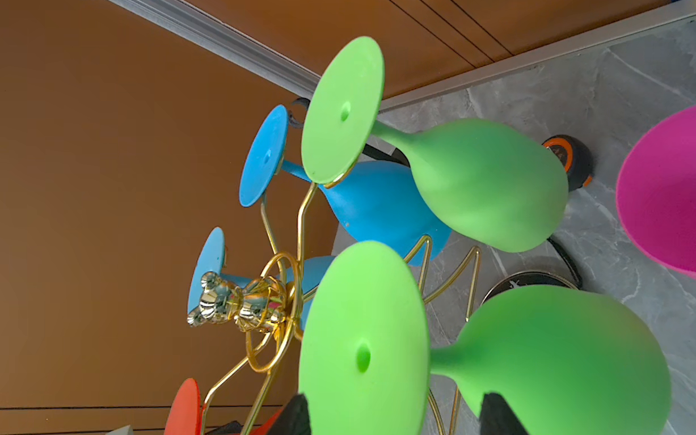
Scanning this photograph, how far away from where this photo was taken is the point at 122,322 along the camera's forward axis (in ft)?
2.315

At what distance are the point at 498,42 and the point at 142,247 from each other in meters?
0.661

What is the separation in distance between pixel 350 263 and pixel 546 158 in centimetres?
17.5

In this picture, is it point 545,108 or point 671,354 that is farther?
point 545,108

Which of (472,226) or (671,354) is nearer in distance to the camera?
(472,226)

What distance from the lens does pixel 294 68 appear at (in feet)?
2.583

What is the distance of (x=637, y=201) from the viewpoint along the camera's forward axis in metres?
0.196

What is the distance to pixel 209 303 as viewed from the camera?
0.722 ft

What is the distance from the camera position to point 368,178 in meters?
0.317

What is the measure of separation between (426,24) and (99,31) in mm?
529

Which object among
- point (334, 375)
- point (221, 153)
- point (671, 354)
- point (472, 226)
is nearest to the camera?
point (334, 375)

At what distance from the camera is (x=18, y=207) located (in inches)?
24.90

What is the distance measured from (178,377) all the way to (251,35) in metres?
0.602

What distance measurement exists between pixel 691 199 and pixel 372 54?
0.679 feet

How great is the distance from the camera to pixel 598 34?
0.408 metres

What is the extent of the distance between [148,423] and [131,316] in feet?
0.597

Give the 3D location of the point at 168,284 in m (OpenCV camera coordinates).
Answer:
(-0.312, 0.108, 0.734)

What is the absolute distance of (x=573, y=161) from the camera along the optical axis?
0.357 metres

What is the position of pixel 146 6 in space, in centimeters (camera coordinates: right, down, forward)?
(-33.3, -33.2, 67.4)

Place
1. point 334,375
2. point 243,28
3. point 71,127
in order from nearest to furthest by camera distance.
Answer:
point 334,375
point 71,127
point 243,28

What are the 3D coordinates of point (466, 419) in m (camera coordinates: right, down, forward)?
(0.139, 0.217, 0.438)

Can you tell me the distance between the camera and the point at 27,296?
645 mm

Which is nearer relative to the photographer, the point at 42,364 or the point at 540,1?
the point at 540,1
